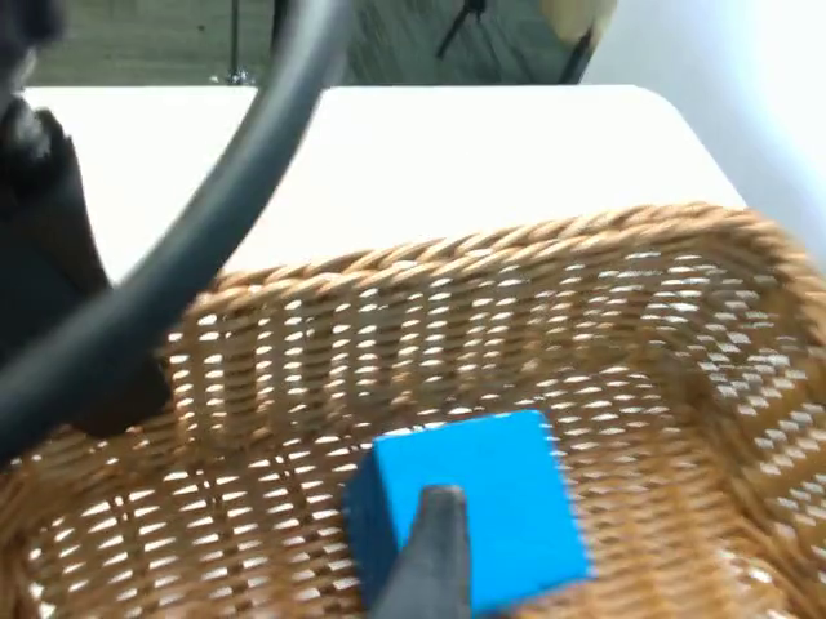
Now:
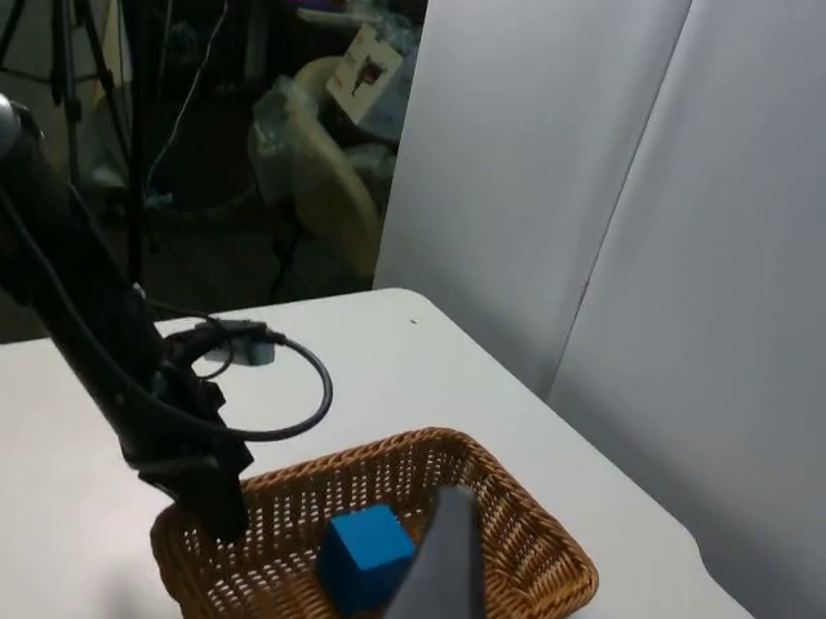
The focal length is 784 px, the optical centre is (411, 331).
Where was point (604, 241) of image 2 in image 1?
out of view
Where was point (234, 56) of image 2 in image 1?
out of view
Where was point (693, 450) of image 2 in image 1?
out of view
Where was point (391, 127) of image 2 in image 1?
out of view
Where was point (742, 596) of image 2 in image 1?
out of view
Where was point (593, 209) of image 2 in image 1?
out of view
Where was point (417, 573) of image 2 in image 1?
on the gripper
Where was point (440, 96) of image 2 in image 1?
out of view
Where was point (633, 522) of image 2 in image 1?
out of view
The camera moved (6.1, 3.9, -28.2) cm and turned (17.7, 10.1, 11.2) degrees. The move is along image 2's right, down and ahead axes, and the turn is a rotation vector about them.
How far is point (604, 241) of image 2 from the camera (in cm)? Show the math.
In image 1: out of view, so can't triangulate
Depth by eye ≈ 85.9 cm
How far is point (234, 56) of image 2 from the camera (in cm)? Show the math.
In image 1: out of view, so can't triangulate
Depth by eye ≈ 290.6 cm
